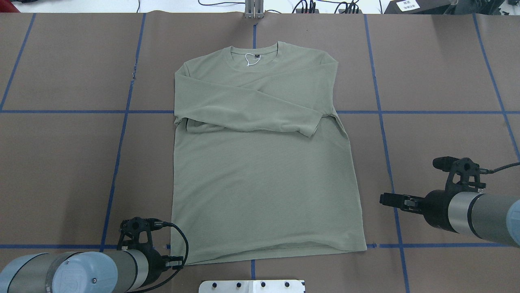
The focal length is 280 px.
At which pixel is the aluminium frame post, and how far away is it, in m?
(254, 8), 0.990 m
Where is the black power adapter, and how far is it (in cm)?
(394, 6), 111.4 cm
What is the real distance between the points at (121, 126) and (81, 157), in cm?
14.3
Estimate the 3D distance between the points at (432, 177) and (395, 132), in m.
0.167
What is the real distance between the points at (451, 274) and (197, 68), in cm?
94.4
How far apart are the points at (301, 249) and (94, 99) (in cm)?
77.8
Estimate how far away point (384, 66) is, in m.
0.969
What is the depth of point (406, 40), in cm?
100.1
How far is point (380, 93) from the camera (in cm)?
93.0
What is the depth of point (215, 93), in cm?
91.6
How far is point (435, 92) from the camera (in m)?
0.933
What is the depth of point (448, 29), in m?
1.026
